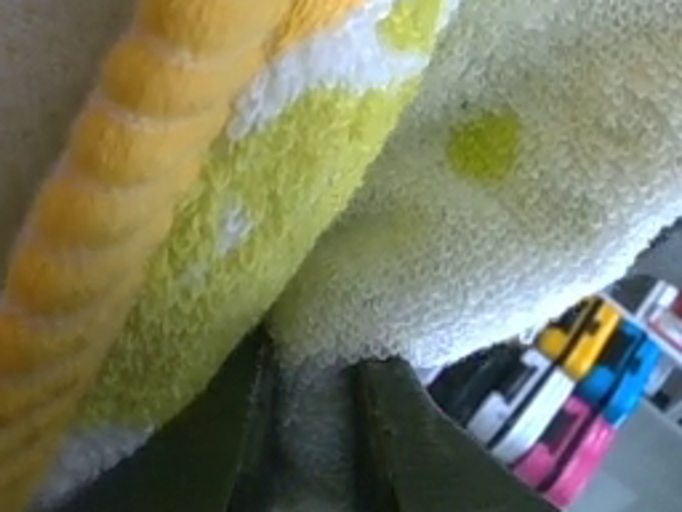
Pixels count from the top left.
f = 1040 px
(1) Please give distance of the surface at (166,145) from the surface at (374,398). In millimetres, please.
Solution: 41 millimetres.
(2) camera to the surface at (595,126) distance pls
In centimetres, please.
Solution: 11.2 centimetres.
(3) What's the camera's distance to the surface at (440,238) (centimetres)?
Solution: 11.9 centimetres.
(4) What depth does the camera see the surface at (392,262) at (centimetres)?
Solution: 12.0 centimetres.
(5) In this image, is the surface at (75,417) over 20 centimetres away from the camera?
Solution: No.
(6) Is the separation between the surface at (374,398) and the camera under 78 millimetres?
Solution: No.
